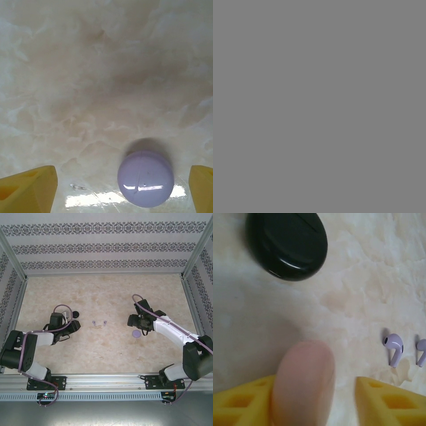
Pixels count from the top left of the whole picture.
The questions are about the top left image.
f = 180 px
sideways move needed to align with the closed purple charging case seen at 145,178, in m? right by 0.02 metres
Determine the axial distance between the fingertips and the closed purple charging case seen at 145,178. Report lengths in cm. 3 centimetres
